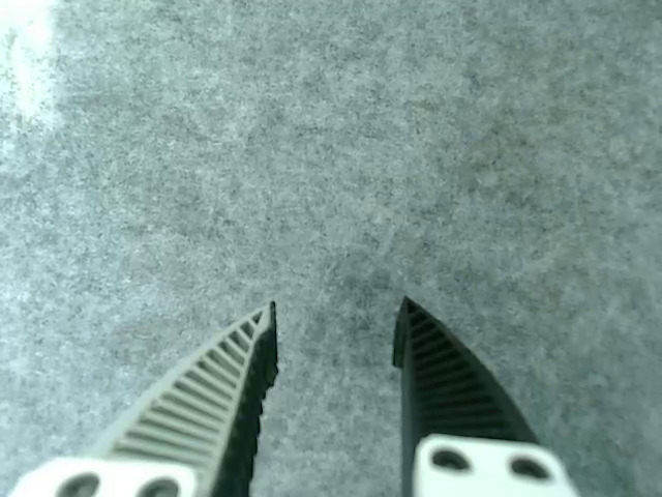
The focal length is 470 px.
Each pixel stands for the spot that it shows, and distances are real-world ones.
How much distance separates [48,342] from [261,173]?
97 millimetres

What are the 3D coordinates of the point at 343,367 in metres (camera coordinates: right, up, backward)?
(0.005, -0.043, -0.170)

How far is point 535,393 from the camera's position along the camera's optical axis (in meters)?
0.171

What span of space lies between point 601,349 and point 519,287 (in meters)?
0.037

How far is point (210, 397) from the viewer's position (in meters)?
0.096

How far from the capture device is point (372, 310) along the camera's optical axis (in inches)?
6.78

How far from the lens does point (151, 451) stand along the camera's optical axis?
0.270 feet

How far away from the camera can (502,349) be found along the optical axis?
172 mm

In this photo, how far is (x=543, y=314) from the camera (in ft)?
0.568

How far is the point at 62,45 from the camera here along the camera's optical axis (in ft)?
0.578

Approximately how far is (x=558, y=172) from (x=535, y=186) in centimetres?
1.1

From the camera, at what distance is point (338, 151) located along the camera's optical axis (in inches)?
6.90

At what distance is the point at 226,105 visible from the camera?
17.6cm

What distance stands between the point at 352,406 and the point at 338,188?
0.079 metres

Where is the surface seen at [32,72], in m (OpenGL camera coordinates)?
(-0.111, 0.066, -0.175)

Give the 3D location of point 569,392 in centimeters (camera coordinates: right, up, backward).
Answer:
(8.8, -5.2, -17.2)

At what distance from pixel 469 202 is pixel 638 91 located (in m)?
0.081

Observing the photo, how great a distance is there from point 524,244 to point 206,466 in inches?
5.50
